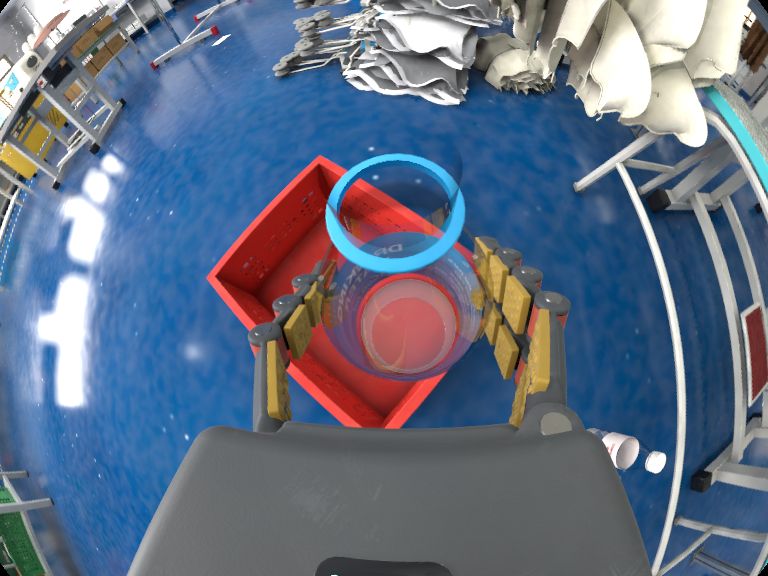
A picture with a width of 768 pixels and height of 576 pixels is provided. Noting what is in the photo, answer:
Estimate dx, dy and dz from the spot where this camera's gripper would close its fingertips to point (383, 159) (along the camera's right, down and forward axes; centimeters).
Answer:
(-1.3, -3.0, -9.9)

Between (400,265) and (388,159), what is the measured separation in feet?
0.10

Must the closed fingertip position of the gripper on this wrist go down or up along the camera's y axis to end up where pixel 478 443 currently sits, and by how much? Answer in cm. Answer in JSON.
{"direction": "down", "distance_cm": 3.4}

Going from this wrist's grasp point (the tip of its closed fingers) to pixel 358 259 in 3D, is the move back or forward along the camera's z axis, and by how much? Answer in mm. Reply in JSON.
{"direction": "back", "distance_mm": 106}

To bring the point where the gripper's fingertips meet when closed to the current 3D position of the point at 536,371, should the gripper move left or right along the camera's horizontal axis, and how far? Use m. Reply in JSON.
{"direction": "right", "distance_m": 0.028}

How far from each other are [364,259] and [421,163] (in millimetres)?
30

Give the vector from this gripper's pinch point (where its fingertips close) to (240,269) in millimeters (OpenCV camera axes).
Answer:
(-293, -32, 339)

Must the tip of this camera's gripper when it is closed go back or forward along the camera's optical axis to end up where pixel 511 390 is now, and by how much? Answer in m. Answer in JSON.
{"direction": "forward", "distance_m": 0.337}

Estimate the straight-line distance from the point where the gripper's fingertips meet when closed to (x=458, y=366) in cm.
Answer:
41.7

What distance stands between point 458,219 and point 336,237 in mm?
29

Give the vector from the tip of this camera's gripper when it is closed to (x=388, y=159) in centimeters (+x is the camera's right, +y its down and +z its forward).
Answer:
(-1.1, -3.0, -9.9)

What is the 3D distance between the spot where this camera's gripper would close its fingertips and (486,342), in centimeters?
43.1

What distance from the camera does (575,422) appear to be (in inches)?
1.85

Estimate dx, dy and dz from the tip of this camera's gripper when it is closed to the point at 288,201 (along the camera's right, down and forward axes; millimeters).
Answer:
(-194, -160, 335)

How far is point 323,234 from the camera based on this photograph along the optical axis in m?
0.62

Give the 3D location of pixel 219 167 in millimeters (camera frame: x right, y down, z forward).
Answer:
(-524, -384, 746)

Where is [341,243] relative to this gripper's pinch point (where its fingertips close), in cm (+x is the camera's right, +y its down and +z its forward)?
(-2.2, -0.6, -10.4)

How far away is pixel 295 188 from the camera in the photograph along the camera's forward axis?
49.5cm

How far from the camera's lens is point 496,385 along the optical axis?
0.51 metres

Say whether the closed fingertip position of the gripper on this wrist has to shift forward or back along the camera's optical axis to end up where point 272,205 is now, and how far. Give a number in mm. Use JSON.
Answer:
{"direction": "forward", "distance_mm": 315}
